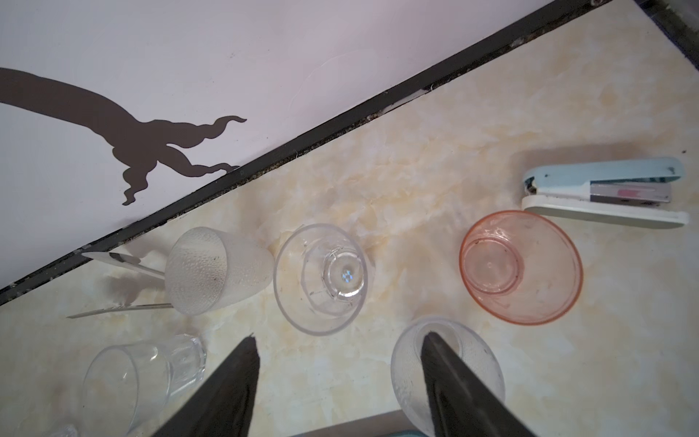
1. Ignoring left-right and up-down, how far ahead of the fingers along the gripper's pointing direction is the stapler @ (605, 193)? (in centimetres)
13.0
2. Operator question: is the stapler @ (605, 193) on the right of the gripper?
Yes.
